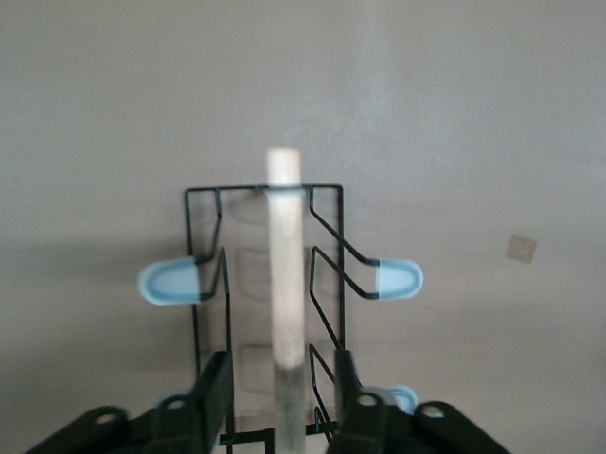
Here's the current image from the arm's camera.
Prompt: Specify the displacement of the fingertips to the wooden rod seen at (287,274), resolved along the gripper's left-right, up-down and forward-back axes.
Response: Right 0.3 centimeters / up 4.6 centimeters / back 1.4 centimeters

